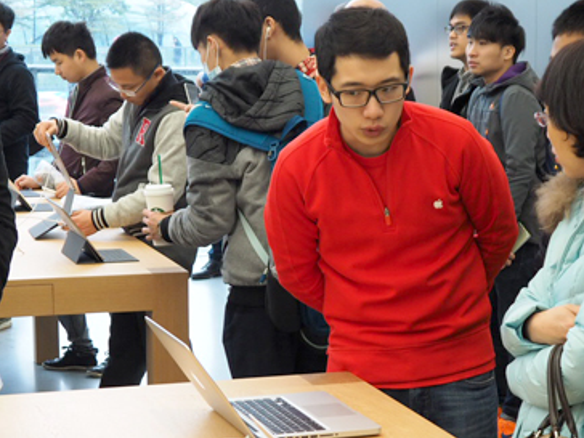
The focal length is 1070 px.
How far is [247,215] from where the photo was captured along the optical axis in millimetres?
2782

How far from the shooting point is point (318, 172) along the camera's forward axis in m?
2.14

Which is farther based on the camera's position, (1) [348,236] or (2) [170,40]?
(2) [170,40]

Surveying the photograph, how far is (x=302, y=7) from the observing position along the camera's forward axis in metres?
8.15

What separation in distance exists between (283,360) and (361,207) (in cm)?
81

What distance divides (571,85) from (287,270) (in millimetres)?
775

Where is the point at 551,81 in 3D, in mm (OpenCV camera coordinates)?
(427, -228, 1748)

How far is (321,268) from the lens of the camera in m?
2.25

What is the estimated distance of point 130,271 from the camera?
11.1 ft

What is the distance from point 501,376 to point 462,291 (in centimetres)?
216

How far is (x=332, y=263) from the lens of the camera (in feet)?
7.17

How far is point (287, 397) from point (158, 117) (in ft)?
6.30

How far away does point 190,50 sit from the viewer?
894 centimetres

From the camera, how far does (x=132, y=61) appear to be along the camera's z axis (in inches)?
148

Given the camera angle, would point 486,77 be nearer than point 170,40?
Yes

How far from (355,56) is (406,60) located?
12 centimetres

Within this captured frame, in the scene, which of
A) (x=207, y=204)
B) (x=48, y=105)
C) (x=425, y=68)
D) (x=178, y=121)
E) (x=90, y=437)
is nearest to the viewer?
(x=90, y=437)

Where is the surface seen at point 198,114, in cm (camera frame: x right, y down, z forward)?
(-24, -26, 273)

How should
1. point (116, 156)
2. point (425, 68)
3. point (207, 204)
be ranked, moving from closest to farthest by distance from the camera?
point (207, 204) → point (116, 156) → point (425, 68)

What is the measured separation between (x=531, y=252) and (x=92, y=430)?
100 inches

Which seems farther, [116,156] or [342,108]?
[116,156]

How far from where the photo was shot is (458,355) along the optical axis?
2150mm

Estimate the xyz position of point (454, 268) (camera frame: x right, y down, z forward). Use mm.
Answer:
(332, 101, 2153)
